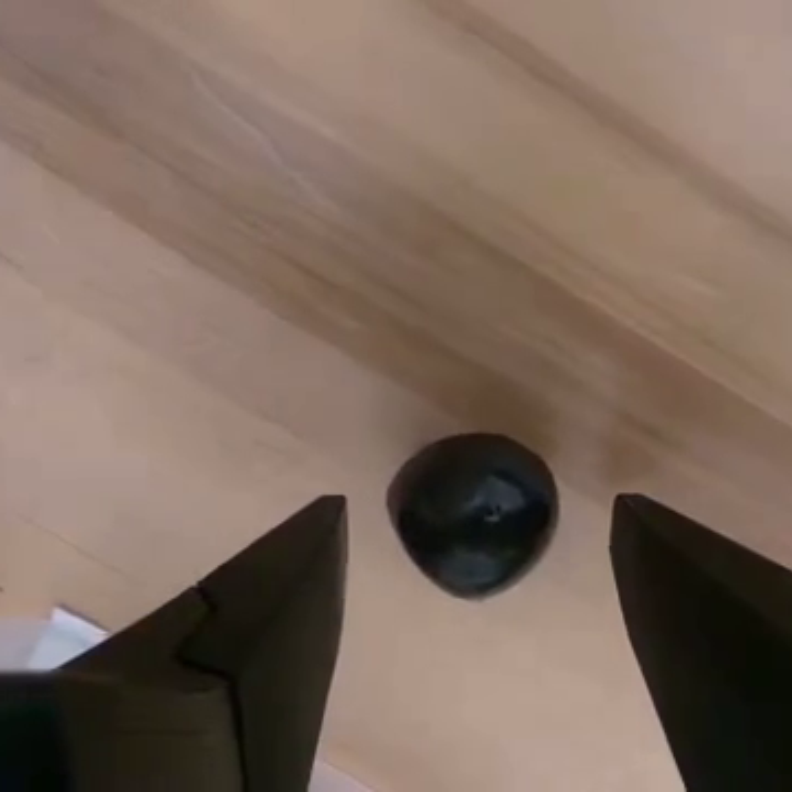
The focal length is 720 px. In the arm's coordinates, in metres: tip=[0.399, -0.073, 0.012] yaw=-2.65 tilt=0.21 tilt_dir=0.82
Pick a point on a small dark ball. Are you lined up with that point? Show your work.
Small dark ball: pixel (474, 511)
Where the gripper would land: (496, 523)
Error right in the image ≈ -0.004 m
Error up in the image ≈ 0.002 m
Image right, in the arm's axes = (cos(yaw), sin(yaw)) = (cos(-2.65), sin(-2.65)) = (-0.882, -0.472)
Image up, in the arm's axes = (-sin(yaw), cos(yaw)) = (0.472, -0.882)
Move = error right · image right + error up · image up = -0.004 · (-0.882, -0.472) + 0.002 · (0.472, -0.882) = (0.004, 0.000) m
Target = tip + move = (0.399, -0.073) + (0.004, 0.000) = (0.403, -0.073) m
Length of the move = √(0.004² + 0.000²) = 0.004 m
Lined up (within 0.02 m)? 0.004 < 0.02, so yes
